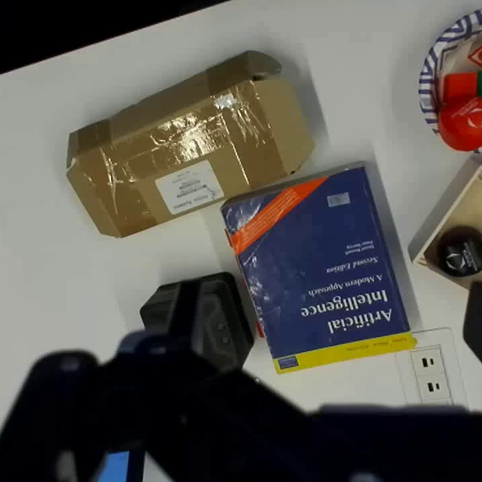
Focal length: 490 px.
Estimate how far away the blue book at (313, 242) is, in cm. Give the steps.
Actual size ≈ 21.9 cm
Edge pixels: (295, 180), (343, 344)
Size in the image = √((343 - 295)² + (344 - 180)²) = 171 px
Distance = focal length × actual size / size in the image = 490 × 21.9 / 171 = 62.8 cm
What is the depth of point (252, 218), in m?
0.61
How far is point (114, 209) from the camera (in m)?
0.62
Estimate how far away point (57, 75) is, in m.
0.65
